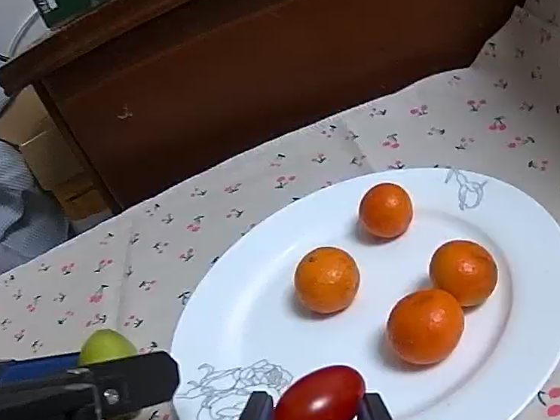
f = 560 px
Gust hitting the orange at pixel (426, 320) on its outward-facing side: would it move right or left in the photo? Answer: left
Which would a vertical shutter slit moving right-to-left across the frame expose last, the red cherry tomato at pixel (317, 405) or the orange at pixel (426, 320)? Answer: the red cherry tomato
In standard image coordinates, where y grows downward, which of the orange at pixel (426, 320) or the red cherry tomato at pixel (317, 405) has the larger y value? Answer: the red cherry tomato
